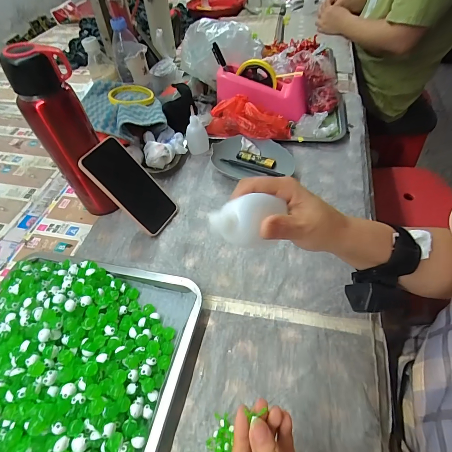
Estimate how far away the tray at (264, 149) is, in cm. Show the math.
Edges: (211, 162), (292, 155)
Actual size parallel to the image plane: about 16.0 cm
Size in the image = sqrt((292 - 211)^2 + (162 - 155)^2) = 81 px
Focal length: about 290 px
Distance from the camera = focal length * actual size / size in the image = 290 * 16.0 / 81 = 57.3 cm
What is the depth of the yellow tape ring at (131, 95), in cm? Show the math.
Edges: (108, 94), (154, 96)
Actual size parallel to the image plane: about 10.2 cm
Size in the image = sqrt((154 - 108)^2 + (96 - 94)^2) = 46 px
Distance from the camera = focal length * actual size / size in the image = 290 * 10.2 / 46 = 64.3 cm
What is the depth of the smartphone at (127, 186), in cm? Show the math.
Edges: (92, 148), (167, 224)
Actual size parallel to the image plane: about 17.6 cm
Size in the image = sqrt((167 - 92)^2 + (224 - 148)^2) = 107 px
Distance from the camera = focal length * actual size / size in the image = 290 * 17.6 / 107 = 47.7 cm
